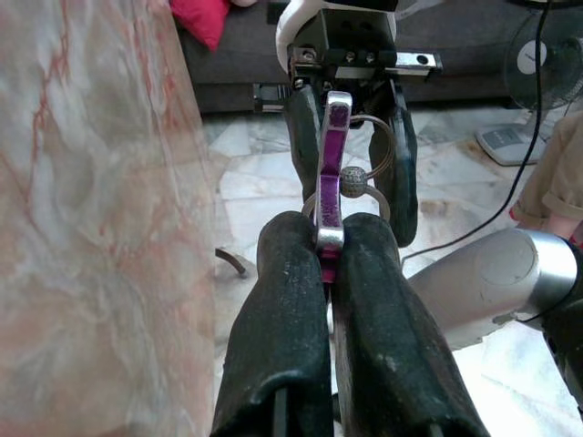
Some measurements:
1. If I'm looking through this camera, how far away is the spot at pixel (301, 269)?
Roughly 7.2 cm from the viewpoint.
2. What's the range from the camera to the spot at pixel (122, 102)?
Roughly 40.8 cm from the viewpoint.
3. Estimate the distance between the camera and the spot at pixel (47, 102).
It's roughly 27.0 cm from the lens.
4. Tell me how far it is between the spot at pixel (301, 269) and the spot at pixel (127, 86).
I'd say 44.2 cm.
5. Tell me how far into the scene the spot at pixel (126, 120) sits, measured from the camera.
The depth is 40.8 cm.
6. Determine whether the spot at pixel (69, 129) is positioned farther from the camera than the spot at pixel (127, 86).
no
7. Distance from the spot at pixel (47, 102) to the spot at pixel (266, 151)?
It's about 109.7 cm.
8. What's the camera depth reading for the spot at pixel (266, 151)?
135.2 cm, roughly.
